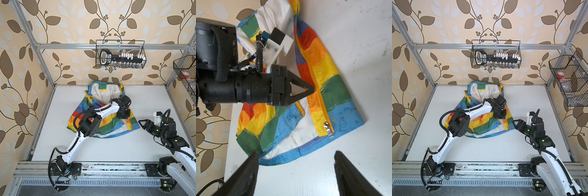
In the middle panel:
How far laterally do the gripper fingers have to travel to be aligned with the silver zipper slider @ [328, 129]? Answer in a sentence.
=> In the left-right direction, the silver zipper slider @ [328, 129] is displaced from the claw by 6.5 centimeters right.
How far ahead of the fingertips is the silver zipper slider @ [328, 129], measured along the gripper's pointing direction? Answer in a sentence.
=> The silver zipper slider @ [328, 129] lies ahead of the gripper tips, along the gripper axis, by 10.4 centimeters.
